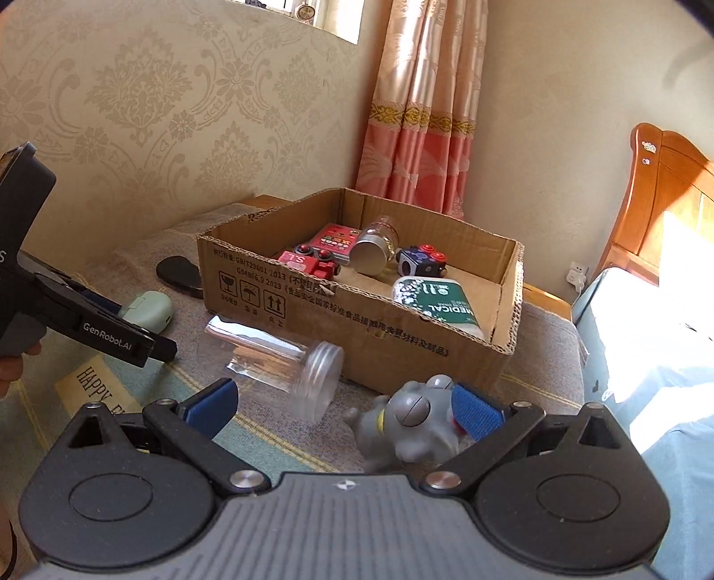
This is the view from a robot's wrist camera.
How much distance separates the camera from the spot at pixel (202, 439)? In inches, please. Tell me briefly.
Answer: 2.7 inches from the camera.
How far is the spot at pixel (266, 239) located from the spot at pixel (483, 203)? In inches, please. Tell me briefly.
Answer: Estimated: 48.5 inches.
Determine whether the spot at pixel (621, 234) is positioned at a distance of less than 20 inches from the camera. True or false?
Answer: False.
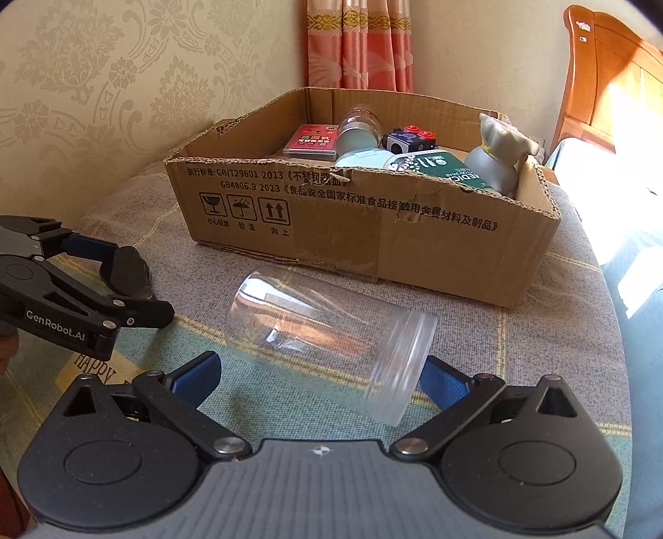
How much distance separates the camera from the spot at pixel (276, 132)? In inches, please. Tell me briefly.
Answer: 12.5 inches from the camera.
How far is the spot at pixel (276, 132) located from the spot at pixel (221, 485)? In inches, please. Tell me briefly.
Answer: Estimated: 13.5 inches.
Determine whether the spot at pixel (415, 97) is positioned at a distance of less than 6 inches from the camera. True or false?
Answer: False.
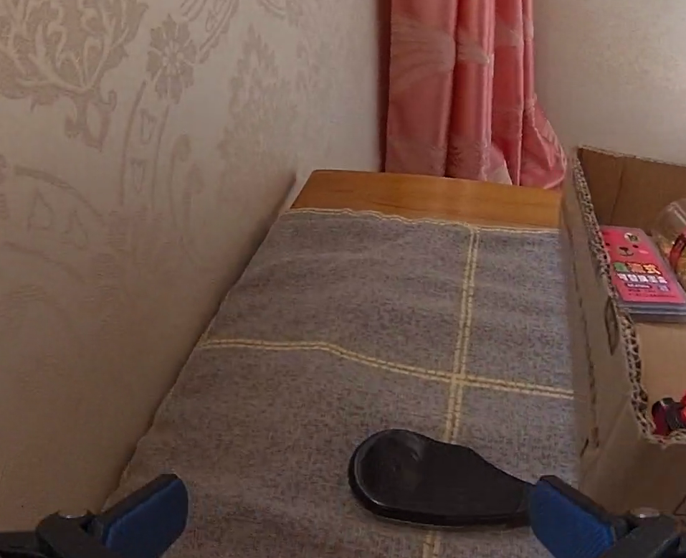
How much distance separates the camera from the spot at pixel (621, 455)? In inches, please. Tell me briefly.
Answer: 6.0 inches from the camera.
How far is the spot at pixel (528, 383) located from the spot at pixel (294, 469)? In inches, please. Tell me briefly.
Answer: Estimated: 5.1 inches.
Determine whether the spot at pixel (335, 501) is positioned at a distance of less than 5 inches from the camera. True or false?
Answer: False.
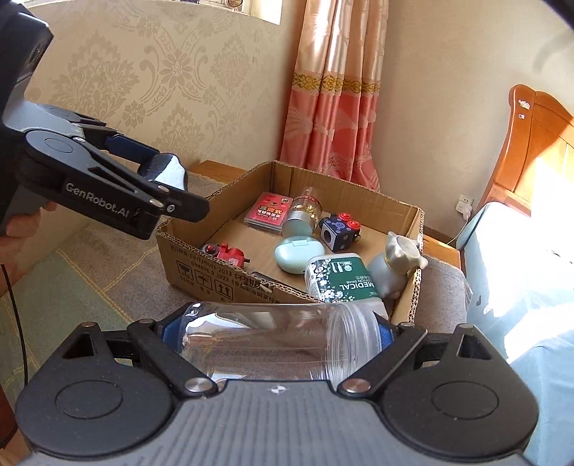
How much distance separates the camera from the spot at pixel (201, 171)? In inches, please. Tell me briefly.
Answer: 21.2 inches from the camera.
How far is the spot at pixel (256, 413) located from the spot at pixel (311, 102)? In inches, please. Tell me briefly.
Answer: Estimated: 35.4 inches.
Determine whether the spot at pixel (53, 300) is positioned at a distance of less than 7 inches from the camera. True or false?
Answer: False.
